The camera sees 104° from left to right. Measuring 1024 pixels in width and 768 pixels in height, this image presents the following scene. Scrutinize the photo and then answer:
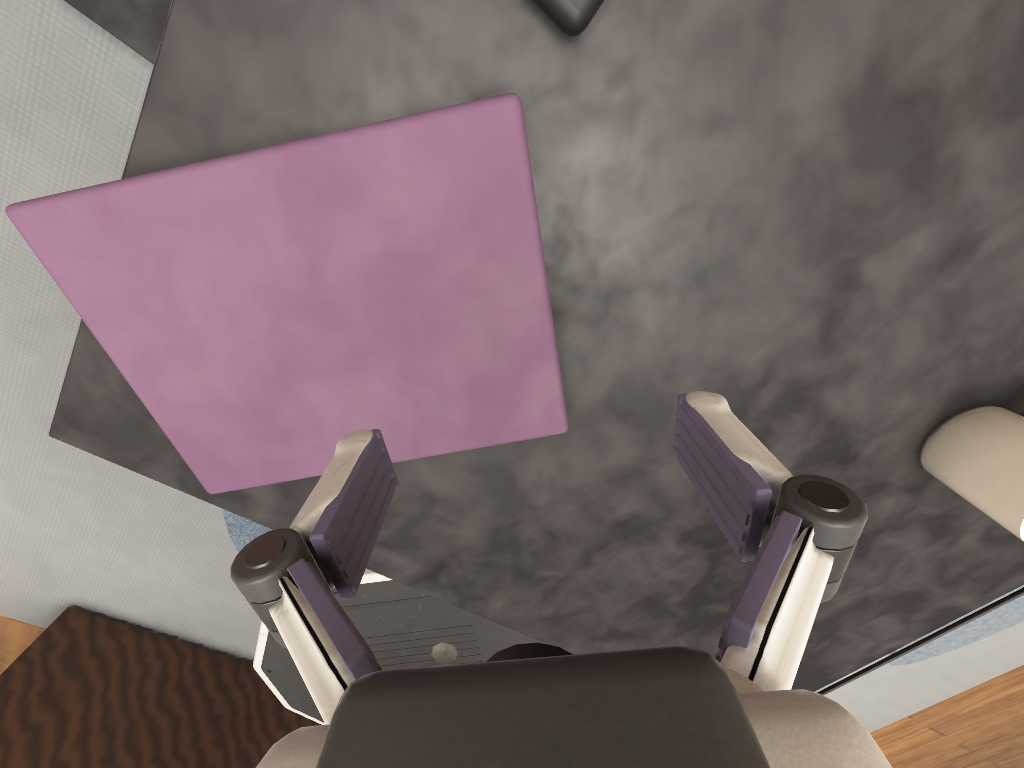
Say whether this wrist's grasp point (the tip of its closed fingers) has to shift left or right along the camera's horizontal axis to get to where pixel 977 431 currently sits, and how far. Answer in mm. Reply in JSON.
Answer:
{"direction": "right", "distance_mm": 332}

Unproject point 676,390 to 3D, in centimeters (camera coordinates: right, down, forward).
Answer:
(12.0, 0.5, 29.0)

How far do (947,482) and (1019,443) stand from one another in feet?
0.172

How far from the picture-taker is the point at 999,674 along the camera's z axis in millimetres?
1324

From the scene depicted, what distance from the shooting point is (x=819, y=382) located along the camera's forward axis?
29.1 cm

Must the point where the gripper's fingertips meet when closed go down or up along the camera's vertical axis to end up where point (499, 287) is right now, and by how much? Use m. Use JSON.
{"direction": "up", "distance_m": 0.074}

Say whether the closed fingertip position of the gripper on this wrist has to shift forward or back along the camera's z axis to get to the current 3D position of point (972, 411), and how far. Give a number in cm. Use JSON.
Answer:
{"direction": "forward", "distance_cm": 16.5}

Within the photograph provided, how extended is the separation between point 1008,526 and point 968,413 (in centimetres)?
8.1

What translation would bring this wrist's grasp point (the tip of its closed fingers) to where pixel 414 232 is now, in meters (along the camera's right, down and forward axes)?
(-0.058, -0.100, 0.078)

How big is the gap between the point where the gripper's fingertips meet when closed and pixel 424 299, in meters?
0.130

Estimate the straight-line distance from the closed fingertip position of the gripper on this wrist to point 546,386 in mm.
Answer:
127

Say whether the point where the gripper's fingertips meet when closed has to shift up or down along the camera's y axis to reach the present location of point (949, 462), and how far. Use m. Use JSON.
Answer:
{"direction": "down", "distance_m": 0.040}

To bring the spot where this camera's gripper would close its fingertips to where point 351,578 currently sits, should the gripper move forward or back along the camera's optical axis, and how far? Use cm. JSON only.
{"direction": "back", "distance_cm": 3.1}

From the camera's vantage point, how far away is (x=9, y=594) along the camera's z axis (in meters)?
0.978

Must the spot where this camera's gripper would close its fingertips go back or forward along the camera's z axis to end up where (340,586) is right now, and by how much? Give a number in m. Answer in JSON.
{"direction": "back", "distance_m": 0.033}

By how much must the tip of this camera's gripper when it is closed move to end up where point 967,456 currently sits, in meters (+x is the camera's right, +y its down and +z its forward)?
(0.323, 0.033, 0.153)

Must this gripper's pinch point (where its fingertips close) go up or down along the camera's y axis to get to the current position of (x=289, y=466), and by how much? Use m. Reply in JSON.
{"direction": "down", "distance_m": 0.039}

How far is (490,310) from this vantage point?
0.234m

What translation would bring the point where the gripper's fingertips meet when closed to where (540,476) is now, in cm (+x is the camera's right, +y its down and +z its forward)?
(1.7, 5.6, 18.8)

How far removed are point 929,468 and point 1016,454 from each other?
0.056 m
